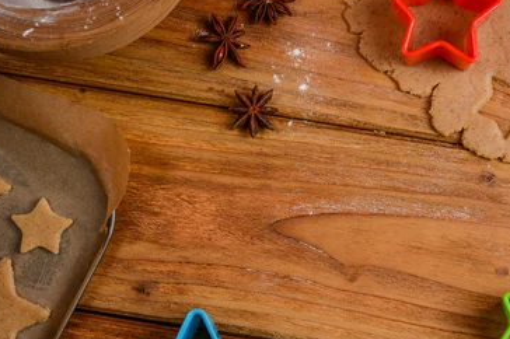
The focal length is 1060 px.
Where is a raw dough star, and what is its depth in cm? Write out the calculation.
Pixel: (41, 227)
Edges: (21, 230), (73, 222)
Span in the image = sqrt((73 - 21)^2 + (230 - 222)^2) = 53 px
Physical span ≈ 2.9 cm
Distance from the camera = focal length * physical span / span in the image = 1060 * 2.9 / 53 = 58.0 cm
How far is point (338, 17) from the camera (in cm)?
60.8
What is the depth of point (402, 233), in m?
0.60
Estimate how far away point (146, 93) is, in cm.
60.5
